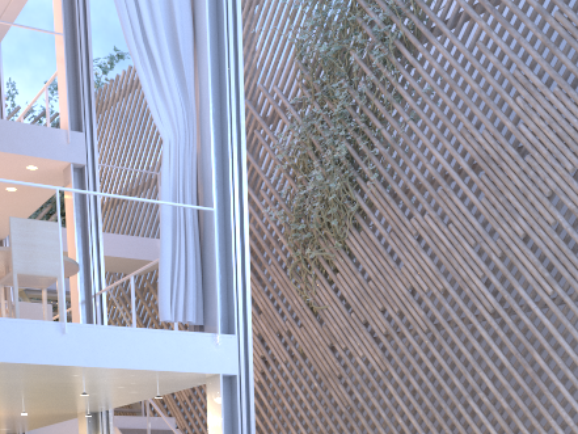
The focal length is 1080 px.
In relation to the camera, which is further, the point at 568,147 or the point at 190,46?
the point at 568,147

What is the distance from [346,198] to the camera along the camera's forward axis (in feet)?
23.6

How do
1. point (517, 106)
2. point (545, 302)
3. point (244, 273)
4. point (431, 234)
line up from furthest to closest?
point (431, 234)
point (517, 106)
point (545, 302)
point (244, 273)

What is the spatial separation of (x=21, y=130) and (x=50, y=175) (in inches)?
14.9

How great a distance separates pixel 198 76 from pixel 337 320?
7.77ft

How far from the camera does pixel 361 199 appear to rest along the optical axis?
7115 mm

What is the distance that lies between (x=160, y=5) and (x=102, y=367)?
1521 mm

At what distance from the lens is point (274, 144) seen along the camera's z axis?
8.09 m

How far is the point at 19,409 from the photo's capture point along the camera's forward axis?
624 cm

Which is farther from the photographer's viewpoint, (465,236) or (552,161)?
(465,236)

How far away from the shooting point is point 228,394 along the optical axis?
4.87m

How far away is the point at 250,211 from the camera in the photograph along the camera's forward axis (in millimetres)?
8129

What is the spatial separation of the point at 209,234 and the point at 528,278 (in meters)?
1.79

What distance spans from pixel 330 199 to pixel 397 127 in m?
0.63

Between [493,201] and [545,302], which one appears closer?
[545,302]

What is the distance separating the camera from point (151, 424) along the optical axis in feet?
28.4

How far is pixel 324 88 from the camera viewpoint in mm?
7464

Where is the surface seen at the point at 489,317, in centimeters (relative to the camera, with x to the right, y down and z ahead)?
(106, 49, 604)

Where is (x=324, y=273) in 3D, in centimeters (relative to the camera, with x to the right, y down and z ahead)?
(22, 34, 738)

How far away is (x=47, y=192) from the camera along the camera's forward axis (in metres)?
7.25

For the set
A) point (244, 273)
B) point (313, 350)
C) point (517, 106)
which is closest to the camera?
point (244, 273)

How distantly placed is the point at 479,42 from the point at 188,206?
7.39 ft

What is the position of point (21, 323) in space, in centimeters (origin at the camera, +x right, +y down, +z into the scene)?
(-103, 39, 445)
